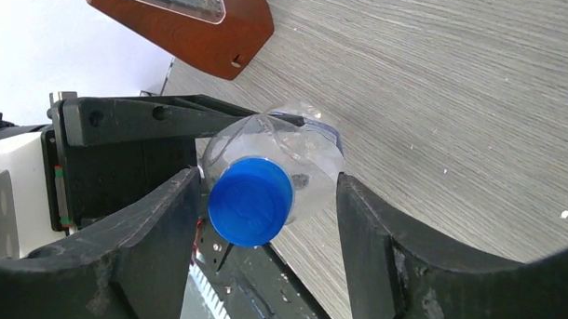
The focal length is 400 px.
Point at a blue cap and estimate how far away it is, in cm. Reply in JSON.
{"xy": [250, 199], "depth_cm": 14.8}
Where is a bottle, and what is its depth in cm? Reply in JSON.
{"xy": [250, 169], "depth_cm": 15.0}
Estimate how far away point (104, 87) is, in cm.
71.2
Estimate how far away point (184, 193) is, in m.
0.124
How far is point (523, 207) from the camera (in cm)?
26.2
